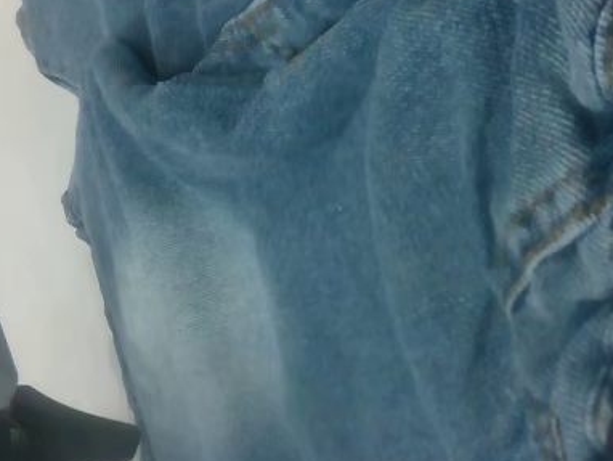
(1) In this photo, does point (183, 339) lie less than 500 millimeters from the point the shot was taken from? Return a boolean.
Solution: true
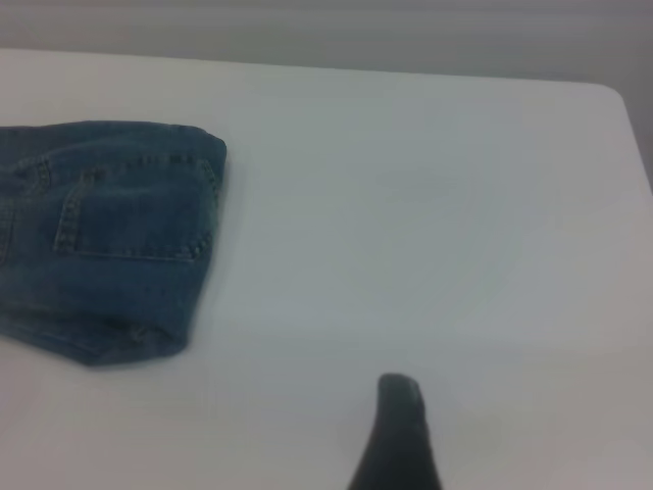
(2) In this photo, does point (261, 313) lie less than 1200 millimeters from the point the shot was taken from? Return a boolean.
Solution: true
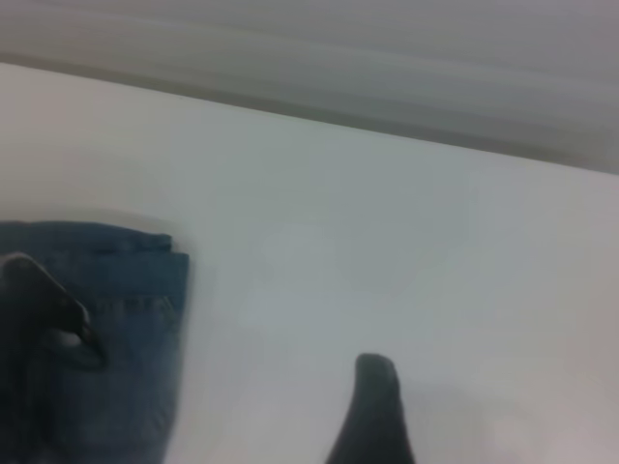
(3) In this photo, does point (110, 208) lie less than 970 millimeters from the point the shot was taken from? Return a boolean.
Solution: true
